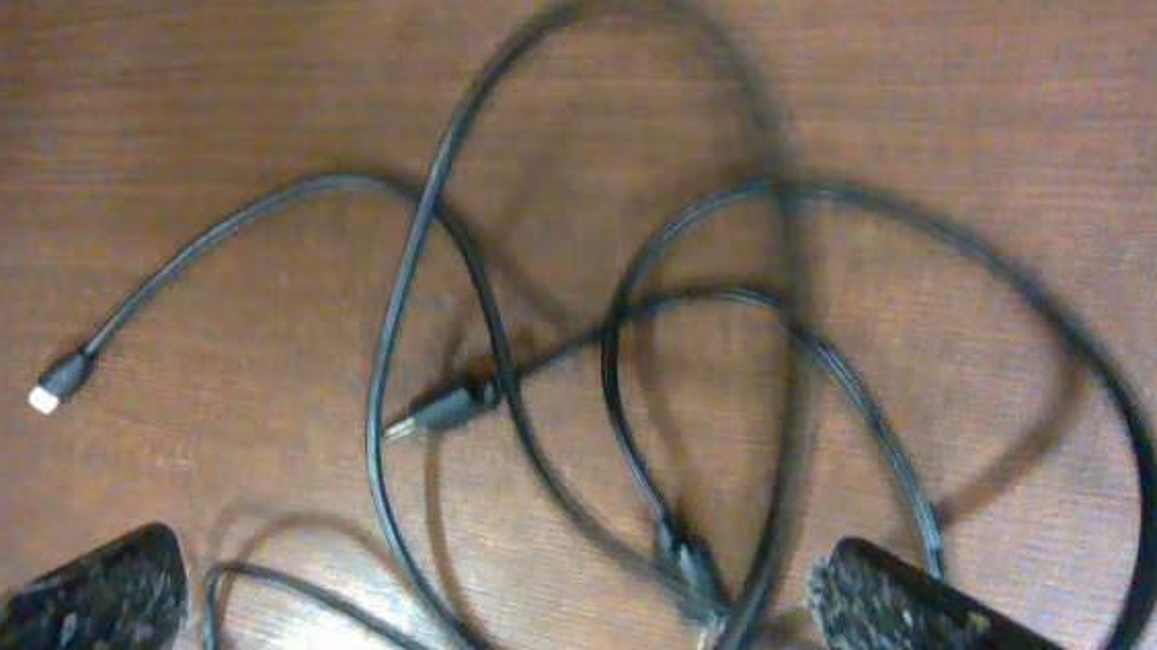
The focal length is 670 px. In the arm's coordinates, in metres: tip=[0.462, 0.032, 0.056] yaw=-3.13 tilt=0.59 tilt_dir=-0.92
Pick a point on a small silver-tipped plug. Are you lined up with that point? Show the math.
Small silver-tipped plug: at (56, 394)
Going straight down, the gripper lands at: (615, 481)
Offset right in the image ≈ -0.184 m
Offset up in the image ≈ 0.013 m
Image right, in the arm's axes = (cos(yaw), sin(yaw)) = (cos(-3.13), sin(-3.13)) = (-1.000, -0.012)
Image up, in the arm's axes = (-sin(yaw), cos(yaw)) = (0.012, -1.000)
Move = offset right * image right + offset up * image up = -0.184 * (-1.000, -0.012) + 0.013 * (0.012, -1.000) = (0.184, -0.011) m
Target = tip + move = (0.462, 0.032) + (0.184, -0.011) = (0.646, 0.021) m
Length of the move = sqrt(0.184^2 + (-0.011)^2) = 0.184 m
Lined up (within 0.02 m)? 0.184 >= 0.02, so no
